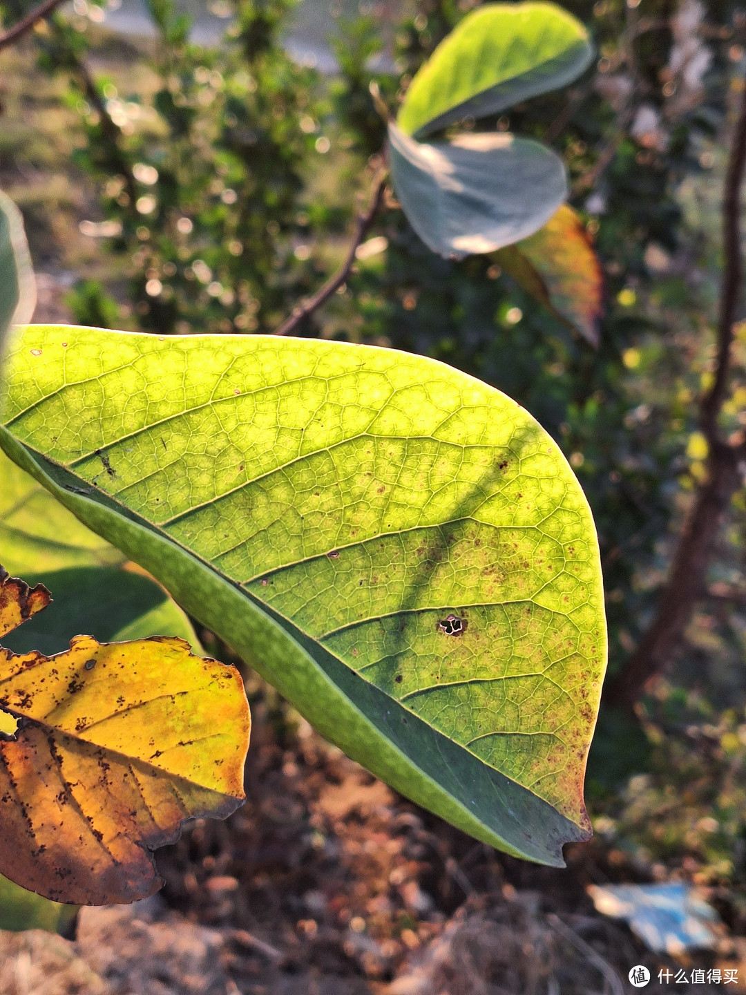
(1) Hey, how wide's the thin twig located at (344, 268)? No need to be exact.
Solution: 5 mm
(2) how wide would u say the large green leaf located at (474, 189) is
No need to be exact.
Solution: 50 mm
